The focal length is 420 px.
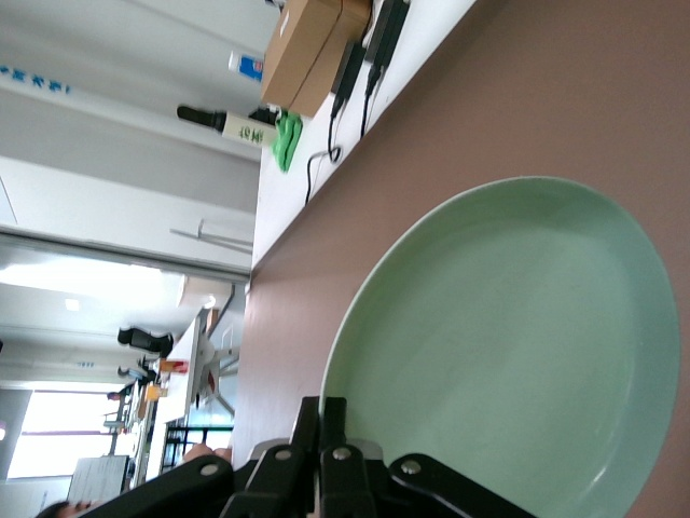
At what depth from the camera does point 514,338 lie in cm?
18.1

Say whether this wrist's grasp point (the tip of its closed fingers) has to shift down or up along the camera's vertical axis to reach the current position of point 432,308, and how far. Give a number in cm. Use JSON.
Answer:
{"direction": "up", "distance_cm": 4.4}

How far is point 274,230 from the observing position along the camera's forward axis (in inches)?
43.89

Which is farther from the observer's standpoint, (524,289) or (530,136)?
(530,136)

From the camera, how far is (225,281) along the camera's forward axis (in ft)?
3.989

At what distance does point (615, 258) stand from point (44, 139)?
2731 millimetres

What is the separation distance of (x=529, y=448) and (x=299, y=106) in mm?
918

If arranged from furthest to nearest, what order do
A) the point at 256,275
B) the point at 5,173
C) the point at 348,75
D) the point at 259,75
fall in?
1. the point at 5,173
2. the point at 256,275
3. the point at 259,75
4. the point at 348,75

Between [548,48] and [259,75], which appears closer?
[548,48]

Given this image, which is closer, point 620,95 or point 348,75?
point 620,95

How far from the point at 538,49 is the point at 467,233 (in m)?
0.329

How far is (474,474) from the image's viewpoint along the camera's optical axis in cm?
18.4

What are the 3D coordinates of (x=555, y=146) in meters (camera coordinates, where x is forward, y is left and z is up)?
(0.360, -0.180, 0.102)

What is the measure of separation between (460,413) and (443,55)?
49.9 centimetres

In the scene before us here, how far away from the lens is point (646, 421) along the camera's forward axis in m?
0.181

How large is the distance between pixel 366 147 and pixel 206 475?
0.647 metres

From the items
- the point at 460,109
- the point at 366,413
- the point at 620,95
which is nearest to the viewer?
the point at 366,413

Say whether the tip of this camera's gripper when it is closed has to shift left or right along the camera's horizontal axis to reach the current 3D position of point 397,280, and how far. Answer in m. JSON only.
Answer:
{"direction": "right", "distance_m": 0.029}

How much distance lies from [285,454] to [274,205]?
1096 millimetres

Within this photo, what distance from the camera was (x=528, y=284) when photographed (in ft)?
0.583

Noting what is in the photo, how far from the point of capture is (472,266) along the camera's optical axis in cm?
17.2

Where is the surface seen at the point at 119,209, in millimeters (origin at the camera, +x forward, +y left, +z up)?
(2483, 1372, 321)

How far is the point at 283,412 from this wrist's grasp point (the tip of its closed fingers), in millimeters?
706

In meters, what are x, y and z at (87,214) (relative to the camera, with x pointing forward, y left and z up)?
(2.508, 1.577, 0.299)

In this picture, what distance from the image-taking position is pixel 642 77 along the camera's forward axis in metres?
0.303

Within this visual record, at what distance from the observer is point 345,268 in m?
0.688

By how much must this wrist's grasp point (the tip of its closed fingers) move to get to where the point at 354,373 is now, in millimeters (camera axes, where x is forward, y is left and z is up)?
(0, -13, 19)
